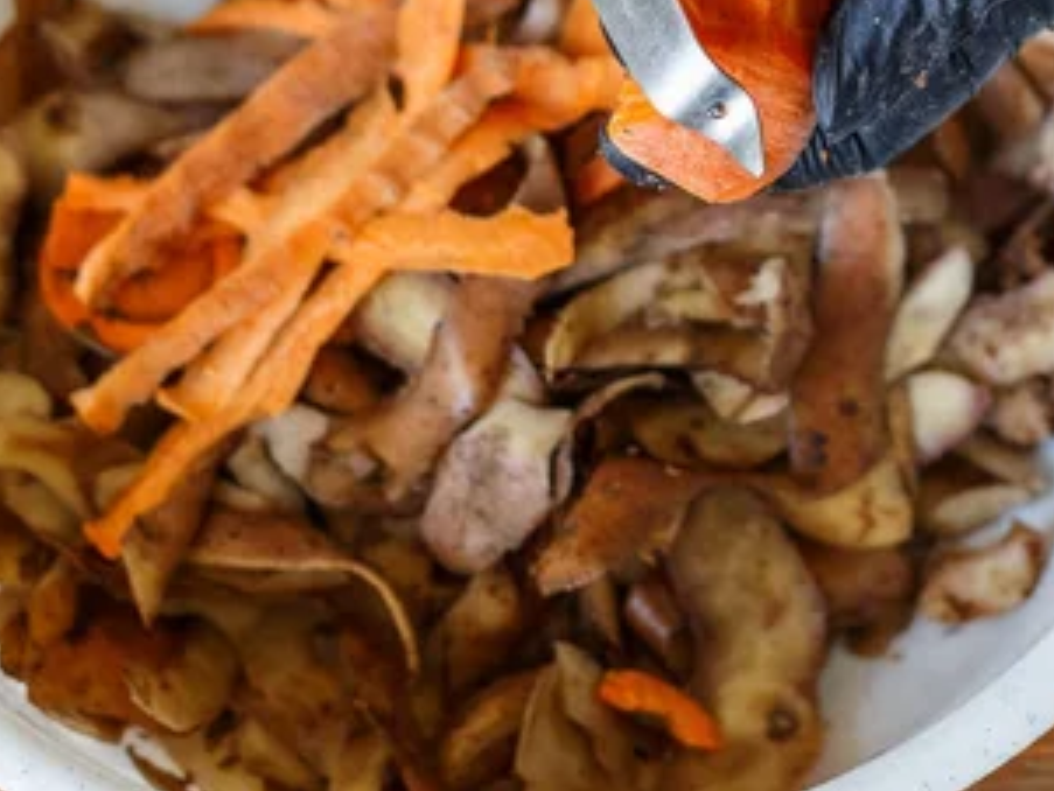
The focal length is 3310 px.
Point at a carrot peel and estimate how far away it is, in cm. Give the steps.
Position in the image: (663, 708)
Endpoints: (604, 677), (723, 740)
Size in pixels = sqrt((723 - 604)^2 + (740 - 677)^2) = 135 px
Real size: about 2.8 cm
Distance = focal length * real size / size in pixels = 3310 * 2.8 / 135 = 68.7 cm
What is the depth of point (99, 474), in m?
0.72
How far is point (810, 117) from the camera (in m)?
0.64
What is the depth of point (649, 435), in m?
0.72
